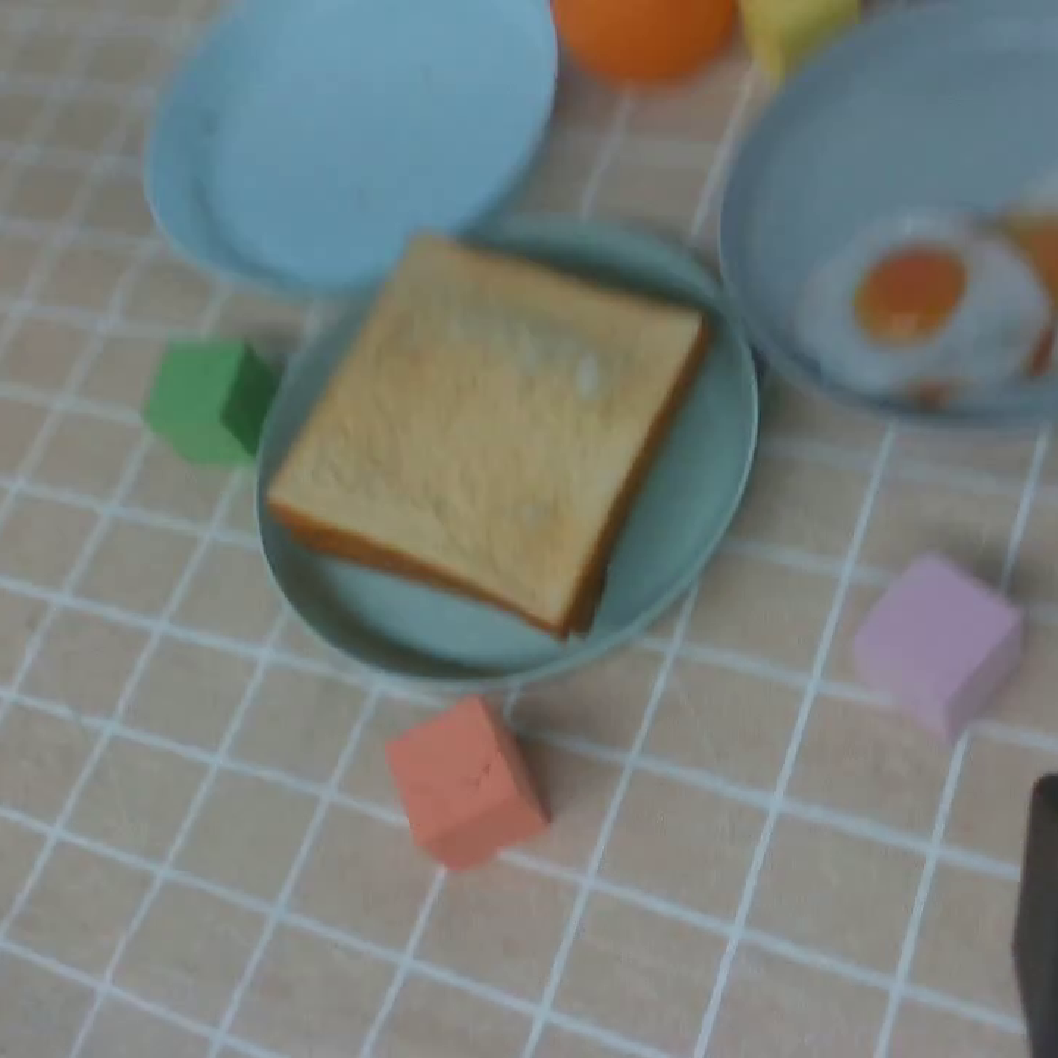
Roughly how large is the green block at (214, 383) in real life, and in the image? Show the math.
Actual size ≈ 5.1 cm
Opposite edges: (190, 462), (228, 340)
Size in the image = √((228 - 190)² + (462 - 340)²) = 128 px
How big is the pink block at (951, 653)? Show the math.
Actual size ≈ 4.3 cm
Opposite edges: (880, 600), (998, 688)
Size in the image = √((998 - 880)² + (688 - 600)²) = 147 px
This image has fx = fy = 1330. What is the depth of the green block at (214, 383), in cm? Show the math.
Distance from the camera = focal length · actual size / size in the image = 1330 · 5.1 / 128 = 53.0 cm
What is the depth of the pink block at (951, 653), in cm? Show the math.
Distance from the camera = focal length · actual size / size in the image = 1330 · 4.3 / 147 = 38.9 cm
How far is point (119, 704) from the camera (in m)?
0.49
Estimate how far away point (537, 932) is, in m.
0.41
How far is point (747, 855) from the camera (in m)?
0.40
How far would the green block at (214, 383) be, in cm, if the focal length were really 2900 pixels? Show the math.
Distance from the camera = focal length · actual size / size in the image = 2900 · 5.1 / 128 = 115.5 cm
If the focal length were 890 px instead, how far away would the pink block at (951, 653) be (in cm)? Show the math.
Distance from the camera = focal length · actual size / size in the image = 890 · 4.3 / 147 = 26.0 cm
